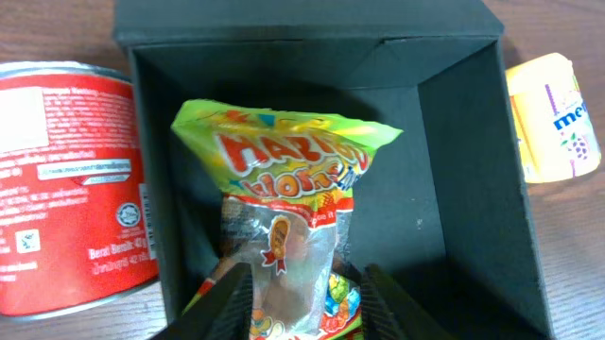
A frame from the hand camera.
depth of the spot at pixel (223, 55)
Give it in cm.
Looks like 14.6 centimetres.
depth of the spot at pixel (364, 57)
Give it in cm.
Looks like 17.3 centimetres.
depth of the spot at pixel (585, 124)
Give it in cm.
Looks like 22.0 centimetres.
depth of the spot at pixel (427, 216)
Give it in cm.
Looks like 24.6 centimetres.
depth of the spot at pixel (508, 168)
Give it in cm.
Looks like 17.5 centimetres.
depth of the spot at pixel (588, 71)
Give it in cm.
Looks like 30.9 centimetres.
